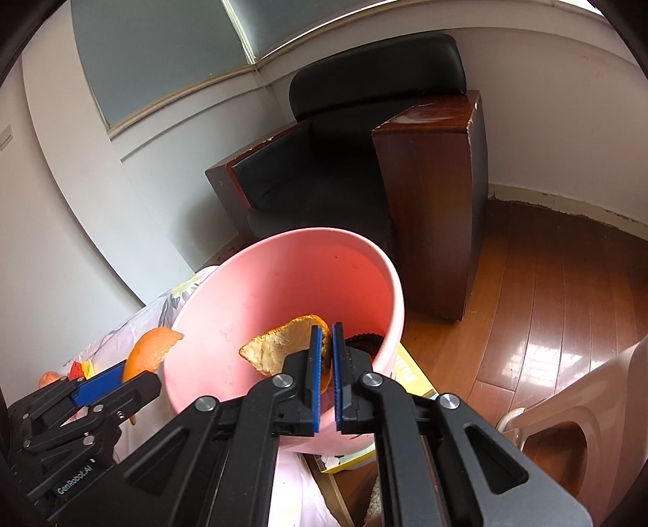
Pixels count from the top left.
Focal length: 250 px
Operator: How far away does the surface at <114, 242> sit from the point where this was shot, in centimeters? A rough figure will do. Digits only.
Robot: 72
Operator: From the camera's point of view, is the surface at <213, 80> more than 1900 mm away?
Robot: no
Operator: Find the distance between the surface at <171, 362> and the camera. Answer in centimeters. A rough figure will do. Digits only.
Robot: 19
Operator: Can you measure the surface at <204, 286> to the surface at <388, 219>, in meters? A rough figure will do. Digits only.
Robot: 0.41
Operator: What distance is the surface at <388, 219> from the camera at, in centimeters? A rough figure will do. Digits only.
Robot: 53
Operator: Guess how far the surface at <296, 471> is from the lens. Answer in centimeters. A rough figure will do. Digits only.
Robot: 24
